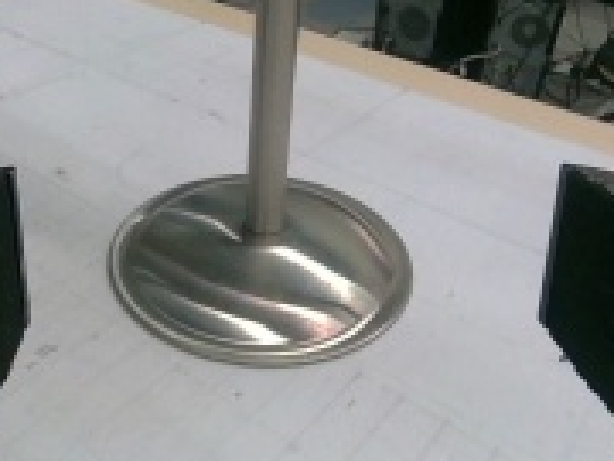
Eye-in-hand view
What's the spatial distance between the point at (393, 15) and the point at (233, 257)?
1) 161 cm 2) 316 cm
1) 161 cm
Answer this for the image: the point at (414, 42) closer to the camera than the point at (233, 257)?
1) Yes 2) No
2) No
Which is more close to camera, the point at (581, 309) or the point at (97, 66)?
1) the point at (581, 309) 2) the point at (97, 66)
1) the point at (581, 309)
what is distance of the point at (393, 15) to the camera
1) 104 cm 2) 185 cm
2) 185 cm
